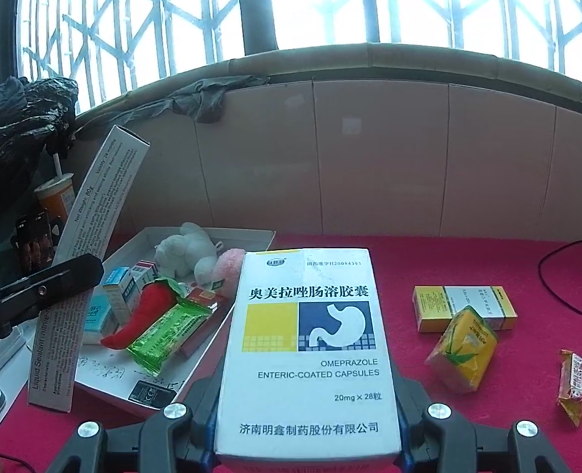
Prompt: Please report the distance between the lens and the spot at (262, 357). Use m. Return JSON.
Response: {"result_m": 0.088}

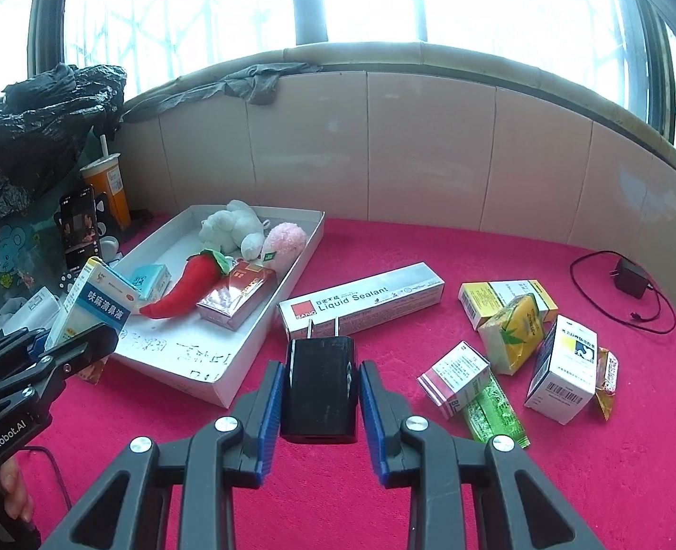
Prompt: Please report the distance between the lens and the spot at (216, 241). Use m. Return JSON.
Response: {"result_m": 0.386}

